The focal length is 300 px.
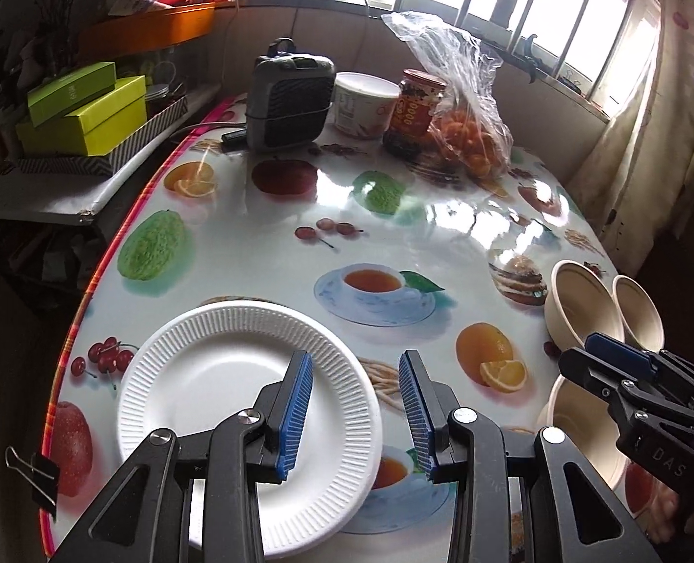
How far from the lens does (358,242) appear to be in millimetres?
304

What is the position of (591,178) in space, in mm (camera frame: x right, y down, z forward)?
(682, -290, 602)

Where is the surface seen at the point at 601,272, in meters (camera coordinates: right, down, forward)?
(0.421, -0.016, 0.368)

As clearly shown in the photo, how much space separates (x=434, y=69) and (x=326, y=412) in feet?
1.65

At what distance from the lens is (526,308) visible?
0.29 m

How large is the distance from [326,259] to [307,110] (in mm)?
211

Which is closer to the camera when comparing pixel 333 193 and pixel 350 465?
pixel 350 465

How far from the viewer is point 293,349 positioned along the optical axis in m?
0.21

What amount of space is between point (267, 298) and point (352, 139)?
0.32m

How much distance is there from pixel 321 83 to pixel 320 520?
1.406ft

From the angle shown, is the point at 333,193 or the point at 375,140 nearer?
the point at 333,193

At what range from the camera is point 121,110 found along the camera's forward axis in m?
0.31

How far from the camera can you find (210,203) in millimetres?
300

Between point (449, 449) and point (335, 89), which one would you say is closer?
point (449, 449)

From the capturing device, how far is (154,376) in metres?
0.17

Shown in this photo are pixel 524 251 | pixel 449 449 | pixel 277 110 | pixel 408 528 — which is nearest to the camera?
pixel 449 449

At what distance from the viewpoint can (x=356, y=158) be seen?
40.7 cm

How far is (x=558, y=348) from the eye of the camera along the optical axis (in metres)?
0.27

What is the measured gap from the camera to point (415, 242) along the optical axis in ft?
1.05

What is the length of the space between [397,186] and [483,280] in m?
0.17

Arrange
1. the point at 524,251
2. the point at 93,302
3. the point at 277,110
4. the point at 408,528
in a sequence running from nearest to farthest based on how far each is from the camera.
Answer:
the point at 408,528, the point at 93,302, the point at 277,110, the point at 524,251

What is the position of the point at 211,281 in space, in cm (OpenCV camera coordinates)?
(-11.8, 0.0, 24.4)

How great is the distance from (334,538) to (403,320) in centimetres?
18.5
